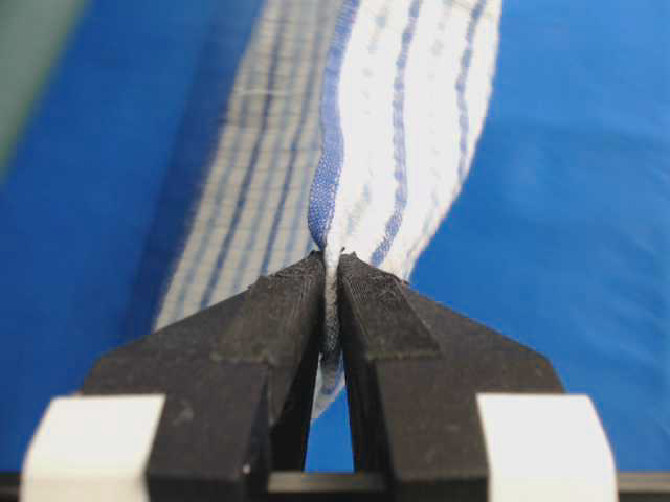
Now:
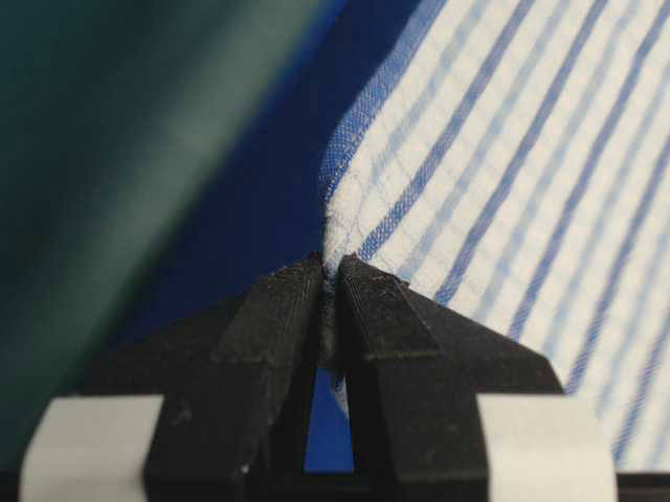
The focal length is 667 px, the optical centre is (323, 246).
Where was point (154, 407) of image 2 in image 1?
on the gripper
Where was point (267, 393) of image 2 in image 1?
on the gripper
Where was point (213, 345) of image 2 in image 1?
on the gripper
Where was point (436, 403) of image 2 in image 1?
on the gripper
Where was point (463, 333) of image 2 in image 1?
on the gripper
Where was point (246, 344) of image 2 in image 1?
on the gripper
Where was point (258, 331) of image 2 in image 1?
on the gripper
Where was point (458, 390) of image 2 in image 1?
on the gripper
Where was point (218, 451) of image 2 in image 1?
on the gripper
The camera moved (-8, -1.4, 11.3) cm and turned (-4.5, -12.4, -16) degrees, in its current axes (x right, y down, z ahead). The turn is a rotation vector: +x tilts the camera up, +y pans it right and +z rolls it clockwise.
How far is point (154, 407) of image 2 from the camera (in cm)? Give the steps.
Match in image 1: it moves with the camera, so can't triangulate
Depth by eye ≈ 8.5 cm
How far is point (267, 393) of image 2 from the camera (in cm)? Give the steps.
Match in image 1: it moves with the camera, so can't triangulate
Depth by eye ≈ 9.0 cm
